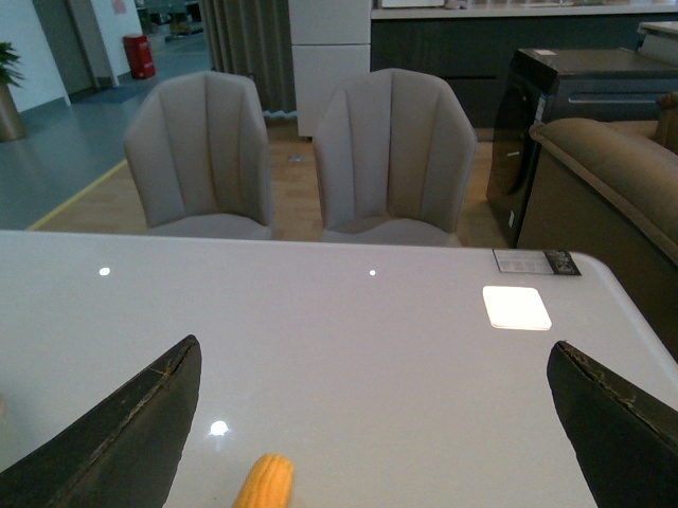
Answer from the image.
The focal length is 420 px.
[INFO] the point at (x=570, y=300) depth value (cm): 68.0
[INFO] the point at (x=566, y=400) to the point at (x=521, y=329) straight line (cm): 57.9
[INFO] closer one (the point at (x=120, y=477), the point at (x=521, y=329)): point at (x=120, y=477)
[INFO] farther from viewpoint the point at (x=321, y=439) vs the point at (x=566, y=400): point at (x=321, y=439)
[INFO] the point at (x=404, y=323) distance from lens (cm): 63.7
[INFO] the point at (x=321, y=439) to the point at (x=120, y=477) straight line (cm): 42.9
